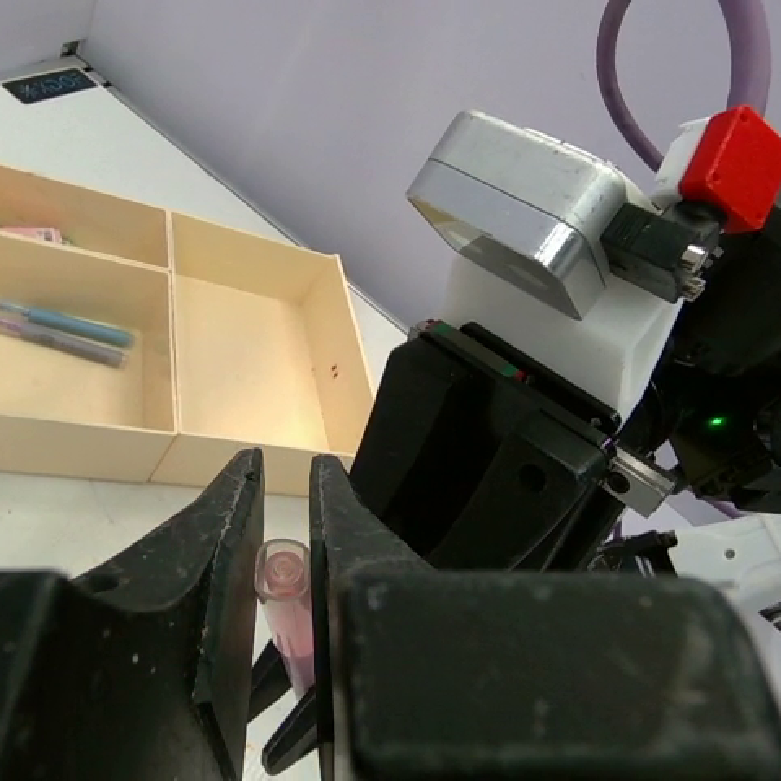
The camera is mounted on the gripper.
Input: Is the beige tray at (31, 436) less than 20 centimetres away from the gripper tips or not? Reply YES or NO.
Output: NO
